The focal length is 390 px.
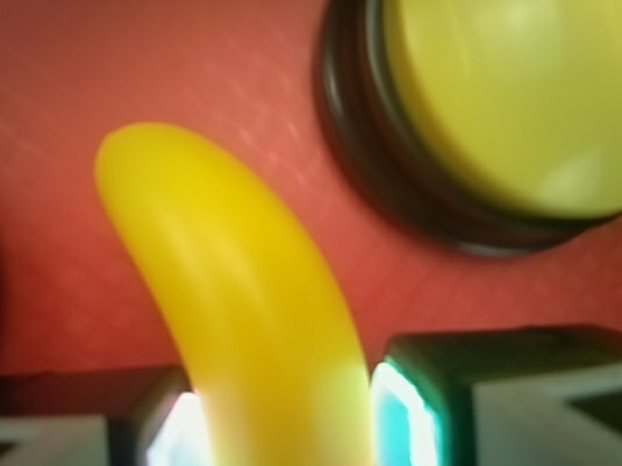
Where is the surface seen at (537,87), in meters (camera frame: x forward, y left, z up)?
(0.066, -0.039, 0.025)

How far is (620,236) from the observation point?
0.108 metres

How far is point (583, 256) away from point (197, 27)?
0.118 metres

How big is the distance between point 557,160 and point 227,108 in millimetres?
70

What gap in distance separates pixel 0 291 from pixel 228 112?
71 mm

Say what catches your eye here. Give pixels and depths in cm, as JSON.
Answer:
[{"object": "banana", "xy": [250, 321], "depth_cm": 6.4}, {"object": "yellow button", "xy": [528, 87], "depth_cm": 6.6}]

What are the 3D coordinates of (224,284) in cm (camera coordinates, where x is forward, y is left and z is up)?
(6.5, 1.5, -0.9)

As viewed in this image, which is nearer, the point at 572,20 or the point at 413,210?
the point at 572,20

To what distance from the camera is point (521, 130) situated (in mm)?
67

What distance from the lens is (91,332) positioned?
0.087 m

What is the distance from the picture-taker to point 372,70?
0.237 ft

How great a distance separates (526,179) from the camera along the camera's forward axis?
0.221ft

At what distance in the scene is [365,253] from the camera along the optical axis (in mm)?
97

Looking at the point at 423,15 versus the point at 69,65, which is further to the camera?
the point at 69,65

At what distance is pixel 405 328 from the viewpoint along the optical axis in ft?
0.321

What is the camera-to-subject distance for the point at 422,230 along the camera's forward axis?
0.089 m

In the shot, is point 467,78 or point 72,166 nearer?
point 467,78

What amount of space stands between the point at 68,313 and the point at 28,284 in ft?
0.039
